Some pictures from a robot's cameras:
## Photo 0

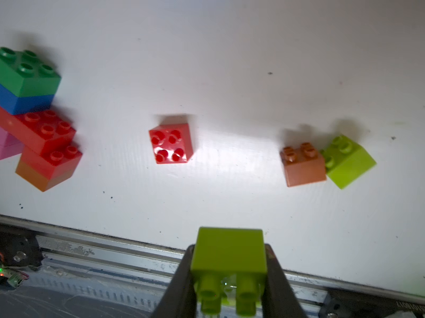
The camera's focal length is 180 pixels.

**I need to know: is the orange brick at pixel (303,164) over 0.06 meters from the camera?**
Yes.

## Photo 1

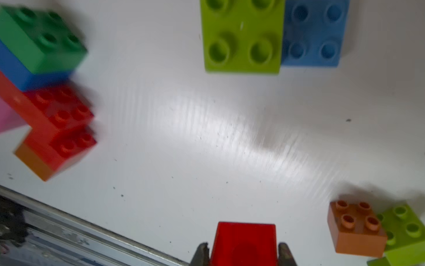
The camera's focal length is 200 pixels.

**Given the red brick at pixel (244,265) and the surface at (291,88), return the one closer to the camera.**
red brick at pixel (244,265)

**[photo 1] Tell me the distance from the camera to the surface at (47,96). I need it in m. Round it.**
0.17

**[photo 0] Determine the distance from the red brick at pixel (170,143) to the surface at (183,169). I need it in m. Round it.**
0.04

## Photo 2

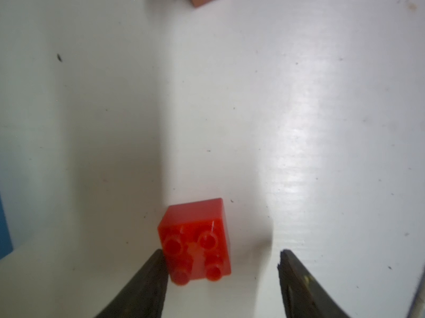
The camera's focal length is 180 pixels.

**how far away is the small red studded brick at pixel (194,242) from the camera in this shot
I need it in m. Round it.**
0.08

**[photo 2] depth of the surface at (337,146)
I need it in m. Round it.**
0.09

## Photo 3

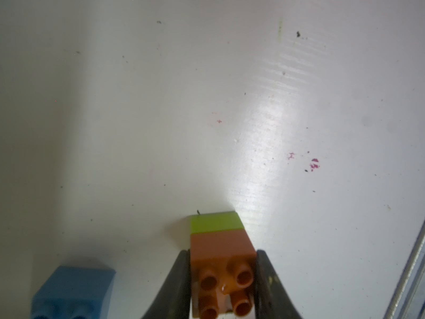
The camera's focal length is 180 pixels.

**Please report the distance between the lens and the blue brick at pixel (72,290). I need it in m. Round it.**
0.10

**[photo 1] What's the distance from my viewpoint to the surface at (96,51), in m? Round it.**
0.16

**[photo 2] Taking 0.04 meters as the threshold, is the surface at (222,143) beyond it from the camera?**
Yes.

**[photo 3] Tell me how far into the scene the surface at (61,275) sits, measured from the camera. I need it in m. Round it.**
0.10

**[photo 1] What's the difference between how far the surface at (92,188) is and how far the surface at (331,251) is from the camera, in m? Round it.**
0.05

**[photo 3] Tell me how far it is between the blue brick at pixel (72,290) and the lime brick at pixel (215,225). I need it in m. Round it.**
0.08

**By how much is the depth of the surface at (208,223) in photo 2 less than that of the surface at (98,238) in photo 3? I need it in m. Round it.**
0.02

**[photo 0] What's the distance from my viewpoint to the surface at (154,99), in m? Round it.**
0.17

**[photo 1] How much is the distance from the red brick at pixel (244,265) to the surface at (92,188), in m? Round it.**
0.19

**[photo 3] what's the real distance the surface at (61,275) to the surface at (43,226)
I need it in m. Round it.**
0.03

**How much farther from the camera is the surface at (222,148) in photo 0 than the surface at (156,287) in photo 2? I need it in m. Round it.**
0.10

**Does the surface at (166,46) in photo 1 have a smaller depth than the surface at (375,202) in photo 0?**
Yes.

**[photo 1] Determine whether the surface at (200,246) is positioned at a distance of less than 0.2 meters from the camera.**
Yes.

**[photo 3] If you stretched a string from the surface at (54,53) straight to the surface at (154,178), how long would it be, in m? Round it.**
0.07

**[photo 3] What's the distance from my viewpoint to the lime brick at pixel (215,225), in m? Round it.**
0.10

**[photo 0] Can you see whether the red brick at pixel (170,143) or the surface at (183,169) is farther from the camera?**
surface at (183,169)

